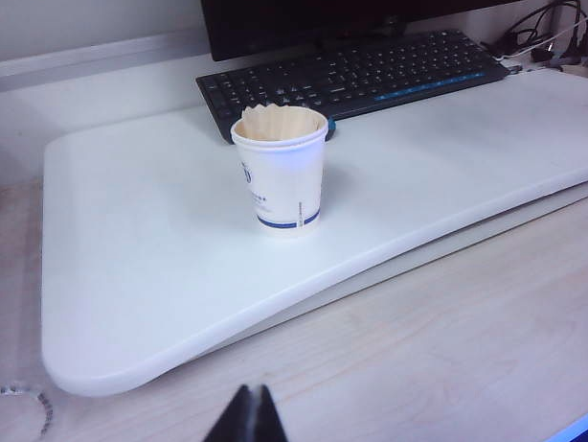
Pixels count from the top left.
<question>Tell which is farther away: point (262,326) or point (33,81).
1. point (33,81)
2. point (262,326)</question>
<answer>1.</answer>
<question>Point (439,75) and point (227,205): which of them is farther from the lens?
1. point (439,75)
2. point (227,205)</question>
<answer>1.</answer>
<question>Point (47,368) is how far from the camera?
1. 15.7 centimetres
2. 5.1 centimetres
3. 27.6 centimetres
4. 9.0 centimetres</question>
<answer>3.</answer>
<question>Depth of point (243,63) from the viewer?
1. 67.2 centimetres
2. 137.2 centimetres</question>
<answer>1.</answer>
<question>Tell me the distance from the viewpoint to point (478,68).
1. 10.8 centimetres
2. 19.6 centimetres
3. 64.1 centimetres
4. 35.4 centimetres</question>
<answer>3.</answer>
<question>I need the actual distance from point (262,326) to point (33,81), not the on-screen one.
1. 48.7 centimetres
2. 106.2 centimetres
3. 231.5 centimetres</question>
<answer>1.</answer>
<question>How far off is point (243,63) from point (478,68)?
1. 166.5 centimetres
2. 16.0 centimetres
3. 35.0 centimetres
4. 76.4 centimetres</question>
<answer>3.</answer>
